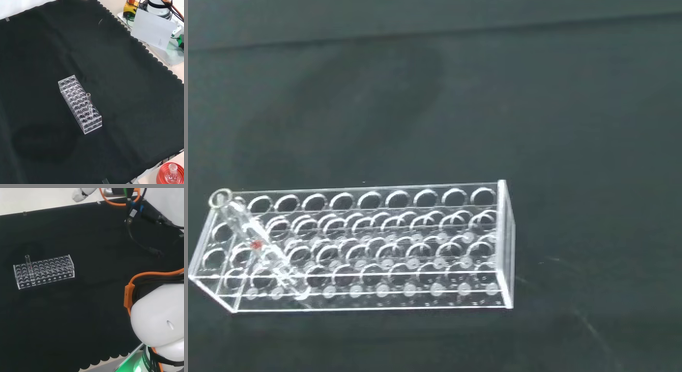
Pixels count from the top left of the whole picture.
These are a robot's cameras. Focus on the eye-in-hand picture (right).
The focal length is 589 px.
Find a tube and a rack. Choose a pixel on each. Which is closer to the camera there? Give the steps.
Tube: pixel (255, 244), depth ≈ 45.9 cm
Rack: pixel (402, 254), depth ≈ 53.4 cm
Depths: 45.9 < 53.4
Closer to the camera: tube
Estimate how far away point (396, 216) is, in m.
0.551
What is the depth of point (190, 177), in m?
0.627
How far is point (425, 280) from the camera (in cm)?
52.0
